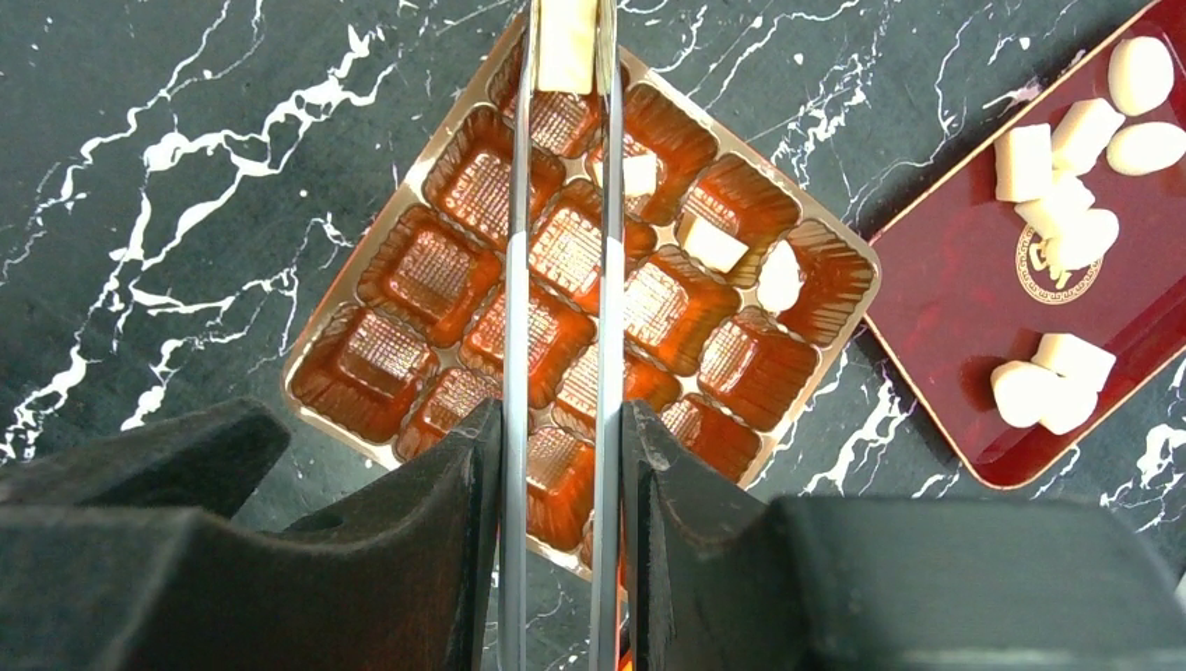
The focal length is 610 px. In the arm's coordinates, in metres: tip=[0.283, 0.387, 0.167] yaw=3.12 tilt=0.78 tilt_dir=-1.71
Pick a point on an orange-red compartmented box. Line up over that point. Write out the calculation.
Orange-red compartmented box: pixel (385, 357)
Where the gripper would land: (538, 352)
Gap right in the image ≈ -0.068 m
Gap up in the image ≈ 0.000 m
Image right, in the arm's axes = (cos(yaw), sin(yaw)) = (cos(3.12), sin(3.12)) = (-1.000, 0.022)
Image up, in the arm's axes = (-sin(yaw), cos(yaw)) = (-0.022, -1.000)
Move = gap right · image right + gap up · image up = -0.068 · (-1.000, 0.022) + 0.000 · (-0.022, -1.000) = (0.068, -0.001) m
Goal = tip + move = (0.283, 0.387) + (0.068, -0.001) = (0.351, 0.386) m
Length of the move = √(0.068² + (-0.001)²) = 0.068 m
Lined up already (within 0.02 m)? 0.068 ≥ 0.02, so no
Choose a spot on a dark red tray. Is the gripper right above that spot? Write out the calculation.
Dark red tray: pixel (979, 320)
Where the gripper would land: (538, 352)
Gap right in the image ≈ 0.242 m
Gap up in the image ≈ 0.012 m
Image right, in the arm's axes = (cos(yaw), sin(yaw)) = (cos(3.12), sin(3.12)) = (-1.000, 0.022)
Image up, in the arm's axes = (-sin(yaw), cos(yaw)) = (-0.022, -1.000)
Move = gap right · image right + gap up · image up = 0.242 · (-1.000, 0.022) + 0.012 · (-0.022, -1.000) = (-0.242, -0.007) m
Goal = tip + move = (0.283, 0.387) + (-0.242, -0.007) = (0.041, 0.380) m
Length of the move = √((-0.242)² + (-0.007)²) = 0.242 m
Lined up (within 0.02 m)? 0.242 ≥ 0.02, so no
